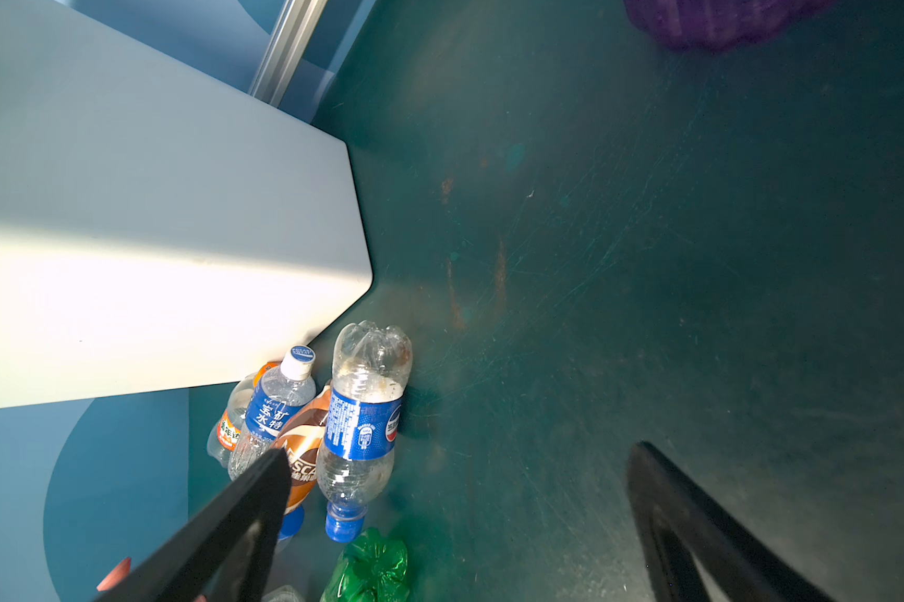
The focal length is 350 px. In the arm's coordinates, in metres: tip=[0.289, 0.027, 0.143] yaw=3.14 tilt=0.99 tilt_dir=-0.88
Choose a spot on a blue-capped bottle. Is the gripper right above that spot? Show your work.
Blue-capped bottle: at (373, 353)
Spot straight below the gripper: (614, 411)
Offset right in the picture ≈ -0.157 m
Offset up in the picture ≈ 0.030 m
Picture right, in the arm's axes = (cos(yaw), sin(yaw)) = (cos(3.14), sin(3.14)) = (-1.000, 0.002)
Picture up, in the arm's axes = (-sin(yaw), cos(yaw)) = (-0.002, -1.000)
Move = offset right × picture right + offset up × picture up = -0.157 × (-1.000, 0.002) + 0.030 × (-0.002, -1.000) = (0.157, -0.030) m
New position = tip + move = (0.289, 0.027) + (0.157, -0.030) = (0.446, -0.003) m
Distance to move = √(0.157² + (-0.030)²) = 0.160 m
Lined up (within 0.02 m)? 0.160 ≥ 0.02, so no
